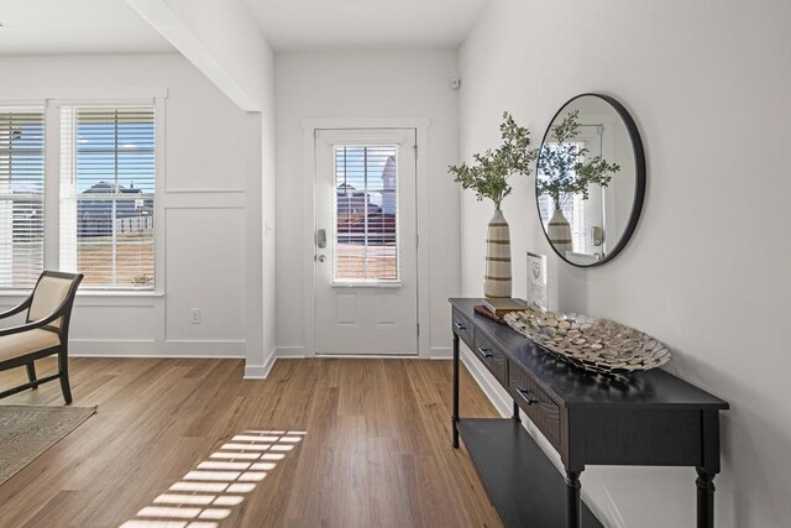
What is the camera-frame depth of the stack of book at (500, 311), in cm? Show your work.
Edge pixels: (473, 309), (528, 308)
Physical size parallel to the image plane ≈ 25.5 cm
Apparent size = √((528 - 473)² + (309 - 308)²) = 55 px
Focal length ≈ 440 px
Depth = focal length · physical size / apparent size = 440 · 25.5 / 55 = 204.0 cm
